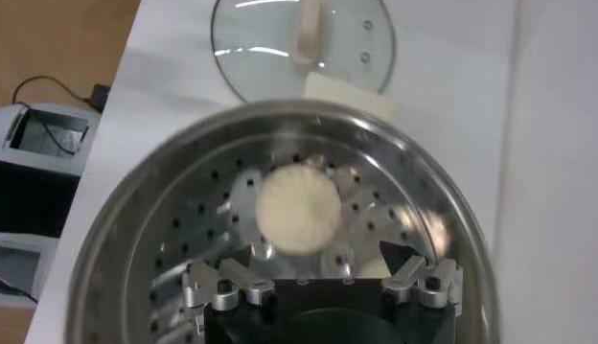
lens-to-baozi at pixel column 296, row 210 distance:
0.248 meters
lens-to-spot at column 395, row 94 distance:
0.486 meters
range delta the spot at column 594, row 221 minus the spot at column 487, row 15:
-0.152 meters
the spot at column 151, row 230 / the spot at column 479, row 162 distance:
0.462 meters
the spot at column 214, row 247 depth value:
0.282 meters
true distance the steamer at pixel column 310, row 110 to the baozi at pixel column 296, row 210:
0.078 meters
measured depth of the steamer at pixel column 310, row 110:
0.244 meters
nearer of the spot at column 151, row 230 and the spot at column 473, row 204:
The spot at column 151, row 230
